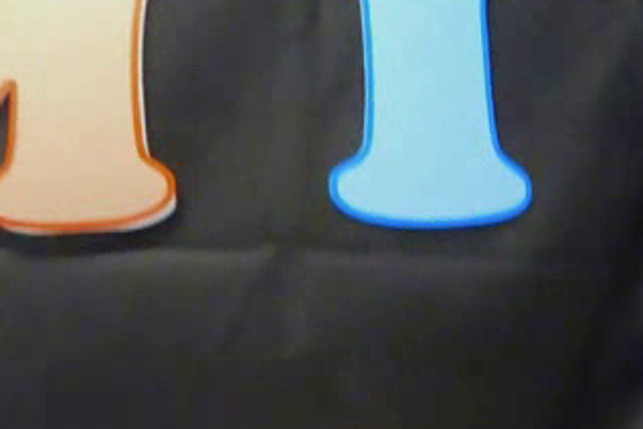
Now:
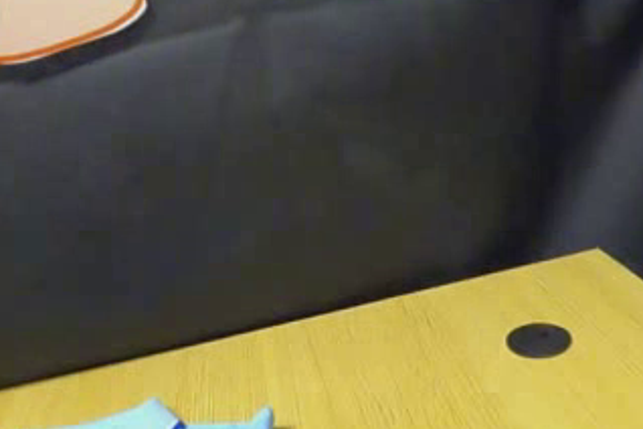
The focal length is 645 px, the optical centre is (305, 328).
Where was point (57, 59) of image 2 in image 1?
[62, 241]
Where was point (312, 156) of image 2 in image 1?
[308, 414]
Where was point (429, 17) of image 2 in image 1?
[475, 287]
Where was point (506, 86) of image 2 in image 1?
[536, 369]
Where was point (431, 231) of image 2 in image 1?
out of view
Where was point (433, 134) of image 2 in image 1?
[445, 411]
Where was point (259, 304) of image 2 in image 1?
out of view
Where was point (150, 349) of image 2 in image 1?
out of view
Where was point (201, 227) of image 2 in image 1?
out of view
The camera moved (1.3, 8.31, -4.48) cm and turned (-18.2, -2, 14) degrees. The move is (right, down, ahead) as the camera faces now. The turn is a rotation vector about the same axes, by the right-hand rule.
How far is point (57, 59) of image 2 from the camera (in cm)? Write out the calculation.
Same point in image 1: (62, 241)
Lens distortion: too large to triangulate
Depth by eye ≈ 46.7 cm
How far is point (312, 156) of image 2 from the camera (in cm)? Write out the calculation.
Same point in image 1: (308, 414)
Lens distortion: too large to triangulate
Depth by eye ≈ 55.5 cm
